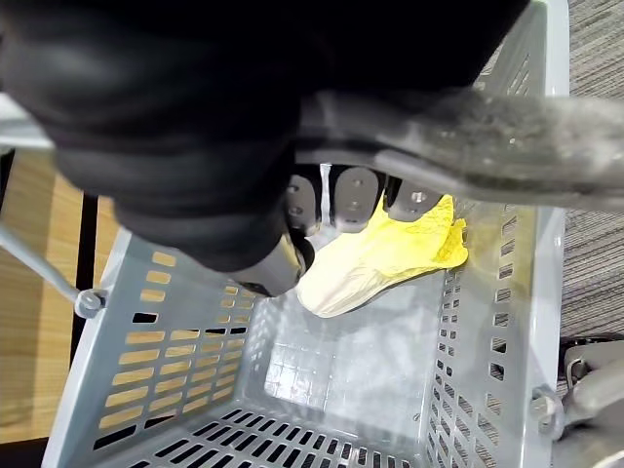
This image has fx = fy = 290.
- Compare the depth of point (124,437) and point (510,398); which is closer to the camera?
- Point (510,398) is nearer the lens.
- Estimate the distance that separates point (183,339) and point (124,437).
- That's roughly 7.8 centimetres.
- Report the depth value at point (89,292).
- Roughly 18.9 centimetres.
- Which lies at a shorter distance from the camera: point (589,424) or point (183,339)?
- It looks like point (589,424) is nearer.
